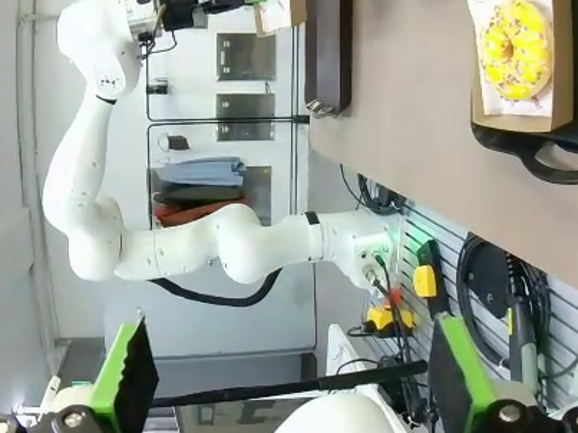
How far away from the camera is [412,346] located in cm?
107.0

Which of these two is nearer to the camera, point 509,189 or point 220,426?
point 509,189

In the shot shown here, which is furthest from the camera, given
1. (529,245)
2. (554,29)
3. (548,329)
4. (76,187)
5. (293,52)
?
(293,52)

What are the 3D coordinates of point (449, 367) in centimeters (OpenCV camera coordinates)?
(3.8, 3.7, 11.7)

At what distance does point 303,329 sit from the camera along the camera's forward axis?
15.845 feet

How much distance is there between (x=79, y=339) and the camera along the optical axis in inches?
181.25

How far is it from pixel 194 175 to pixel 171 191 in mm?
239

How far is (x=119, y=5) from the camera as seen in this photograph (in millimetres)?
755

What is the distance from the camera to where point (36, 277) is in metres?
4.097

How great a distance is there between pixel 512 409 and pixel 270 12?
0.786m

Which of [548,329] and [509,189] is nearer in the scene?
[509,189]

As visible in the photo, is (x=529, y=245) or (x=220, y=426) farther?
(x=220, y=426)

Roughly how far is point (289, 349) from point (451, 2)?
178.27 inches

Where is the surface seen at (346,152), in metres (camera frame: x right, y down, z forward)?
(0.116, -0.128, 1.038)

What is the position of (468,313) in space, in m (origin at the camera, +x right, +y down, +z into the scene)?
(0.305, 0.167, 0.844)

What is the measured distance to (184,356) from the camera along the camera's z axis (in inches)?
183.41

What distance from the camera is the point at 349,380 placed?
2.683 ft

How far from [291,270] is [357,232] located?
3.551 metres

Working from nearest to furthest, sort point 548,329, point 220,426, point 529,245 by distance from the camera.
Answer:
1. point 529,245
2. point 548,329
3. point 220,426

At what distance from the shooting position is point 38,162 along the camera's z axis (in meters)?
4.125

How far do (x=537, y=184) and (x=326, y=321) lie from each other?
4084 millimetres

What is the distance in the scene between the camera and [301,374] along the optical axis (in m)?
4.789

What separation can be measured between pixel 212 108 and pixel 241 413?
293.7cm
